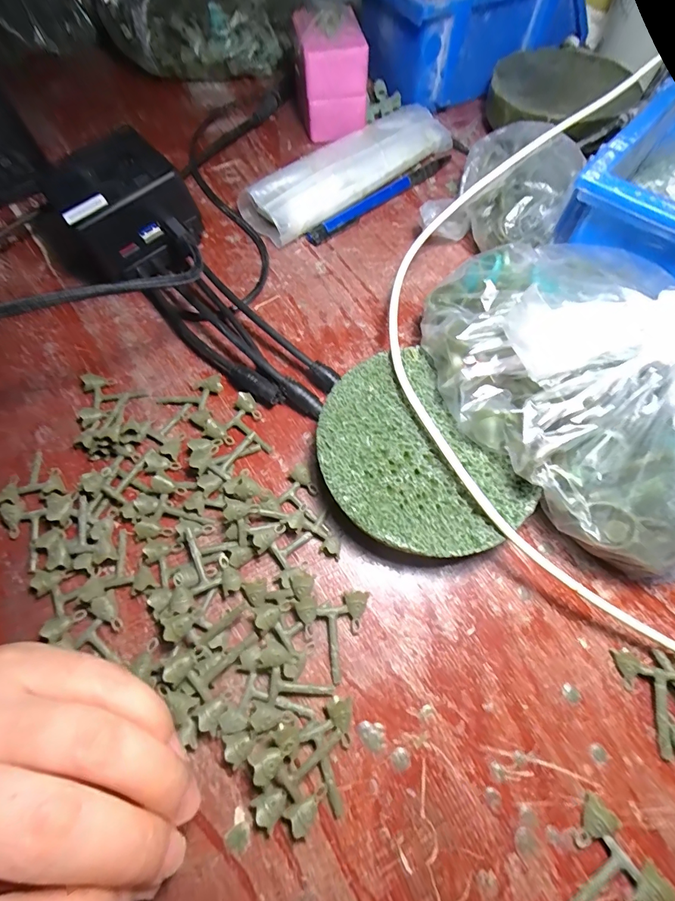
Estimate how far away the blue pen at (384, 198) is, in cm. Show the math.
Edges: (308, 241), (449, 156)
True span across the view ≈ 12.5 cm
Apparent span = √((449 - 308)² + (241 - 156)²) = 165 px
Focal length ≈ 410 px
Distance from the camera = focal length · true span / apparent span = 410 · 12.5 / 165 = 31.1 cm
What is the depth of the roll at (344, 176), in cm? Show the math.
Edges: (251, 225), (437, 119)
True span across the view ≈ 16.3 cm
Apparent span = √((437 - 251)² + (225 - 119)²) = 214 px
Distance from the camera = focal length · true span / apparent span = 410 · 16.3 / 214 = 31.2 cm
